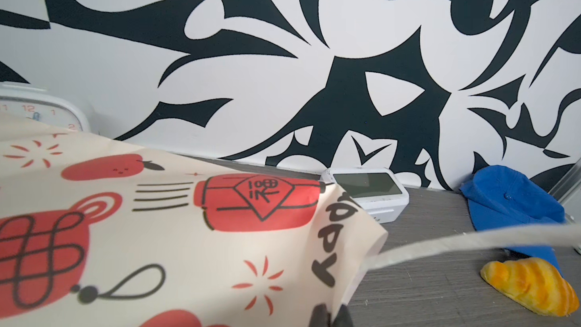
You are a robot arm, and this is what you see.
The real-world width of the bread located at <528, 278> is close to seven centimetres.
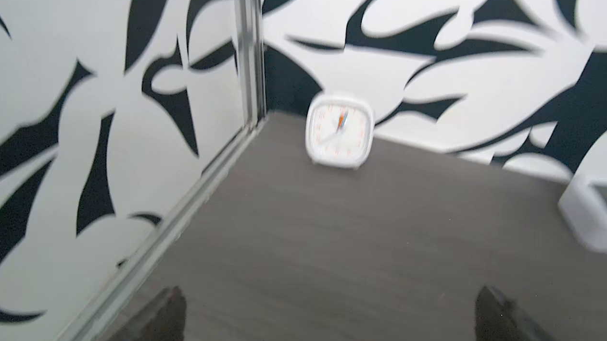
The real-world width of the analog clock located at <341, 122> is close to nine centimetres.
